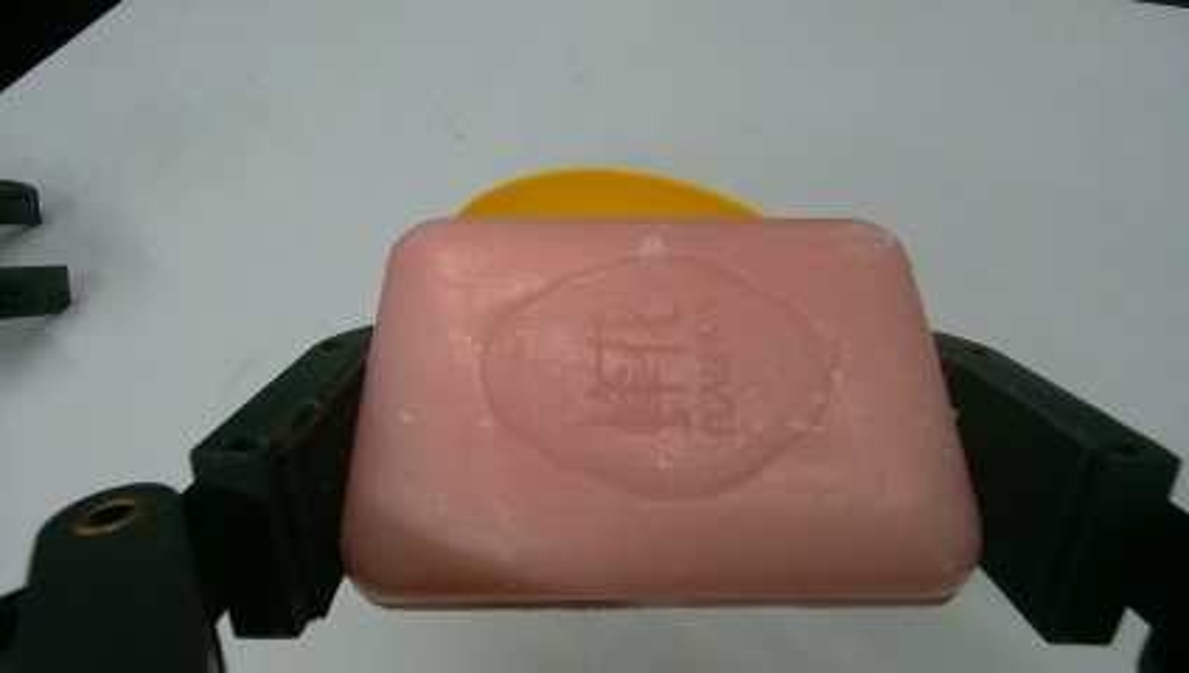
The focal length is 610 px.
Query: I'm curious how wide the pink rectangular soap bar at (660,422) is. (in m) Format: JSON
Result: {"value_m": 0.051}
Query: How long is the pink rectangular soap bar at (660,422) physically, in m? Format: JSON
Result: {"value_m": 0.075}
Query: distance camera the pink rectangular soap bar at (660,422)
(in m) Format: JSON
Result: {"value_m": 0.074}
